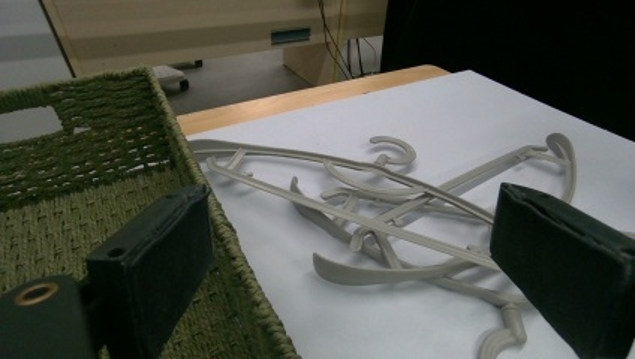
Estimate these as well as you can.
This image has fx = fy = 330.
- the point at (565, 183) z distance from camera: 39.7 cm
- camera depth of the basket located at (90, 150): 32.0 cm
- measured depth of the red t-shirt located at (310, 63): no red t-shirt visible
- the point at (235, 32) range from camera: 137.6 cm
